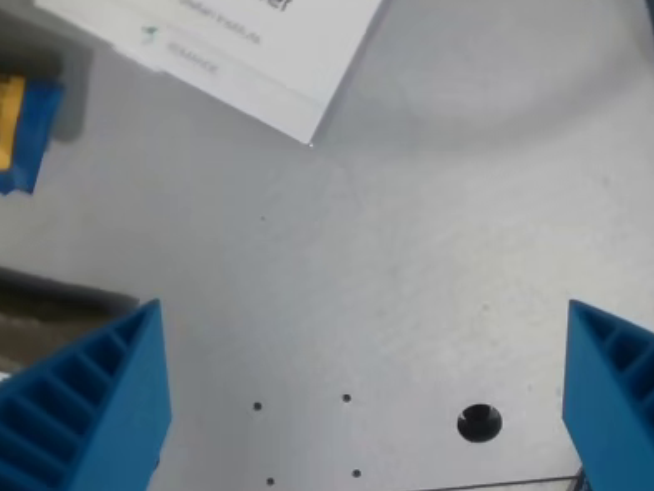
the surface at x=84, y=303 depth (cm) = 38.6
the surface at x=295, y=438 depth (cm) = 40.5
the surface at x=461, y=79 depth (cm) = 35.1
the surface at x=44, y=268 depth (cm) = 38.1
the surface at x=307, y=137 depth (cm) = 36.0
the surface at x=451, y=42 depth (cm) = 34.7
